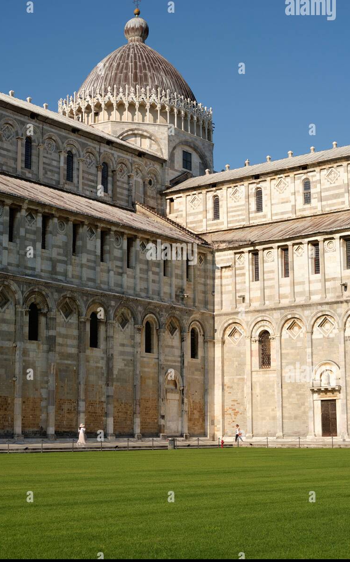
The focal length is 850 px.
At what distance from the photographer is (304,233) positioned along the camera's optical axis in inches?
2222

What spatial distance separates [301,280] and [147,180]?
17.0 metres

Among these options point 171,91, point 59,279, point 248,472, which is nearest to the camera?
point 248,472

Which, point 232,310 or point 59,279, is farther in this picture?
point 232,310

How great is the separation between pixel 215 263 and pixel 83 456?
29.8m

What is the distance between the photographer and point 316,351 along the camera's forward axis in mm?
55073

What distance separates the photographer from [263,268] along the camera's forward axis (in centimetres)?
5843

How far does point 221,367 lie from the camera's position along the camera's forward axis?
59593 mm

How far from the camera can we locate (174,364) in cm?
5658

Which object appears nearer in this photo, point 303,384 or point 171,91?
point 303,384

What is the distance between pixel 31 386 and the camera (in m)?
46.3

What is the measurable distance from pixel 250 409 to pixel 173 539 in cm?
4722

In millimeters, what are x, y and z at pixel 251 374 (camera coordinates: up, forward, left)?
(-6376, 57884, -5226)

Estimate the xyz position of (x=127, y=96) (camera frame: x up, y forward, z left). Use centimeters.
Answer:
(1507, 6931, 386)

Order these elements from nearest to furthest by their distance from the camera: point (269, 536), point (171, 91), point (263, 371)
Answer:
point (269, 536), point (263, 371), point (171, 91)

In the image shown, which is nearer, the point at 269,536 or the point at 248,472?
the point at 269,536

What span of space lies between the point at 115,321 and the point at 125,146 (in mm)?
17673

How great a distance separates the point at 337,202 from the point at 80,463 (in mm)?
37211

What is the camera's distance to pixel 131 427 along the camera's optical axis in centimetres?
5244

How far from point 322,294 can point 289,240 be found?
4.42m

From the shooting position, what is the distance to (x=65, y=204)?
50441mm

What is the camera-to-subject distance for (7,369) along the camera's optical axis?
44.9 metres

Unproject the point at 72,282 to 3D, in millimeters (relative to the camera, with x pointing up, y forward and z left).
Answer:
(-68, 49229, 5923)
